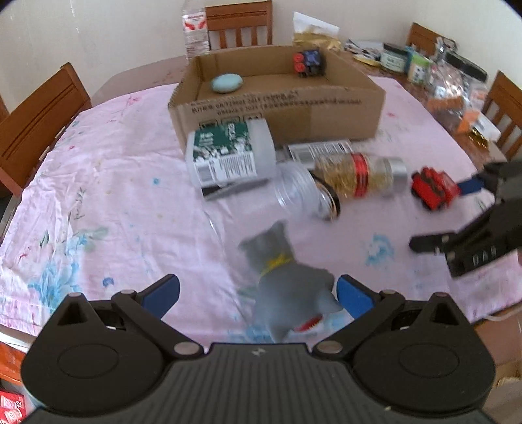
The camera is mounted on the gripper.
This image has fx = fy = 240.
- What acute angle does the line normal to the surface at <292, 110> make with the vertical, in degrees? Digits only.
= 89
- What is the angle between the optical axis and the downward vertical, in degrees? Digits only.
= 38
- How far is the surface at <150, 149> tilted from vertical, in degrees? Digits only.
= 90
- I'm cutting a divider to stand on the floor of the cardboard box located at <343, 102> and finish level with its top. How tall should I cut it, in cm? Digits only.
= 6.7
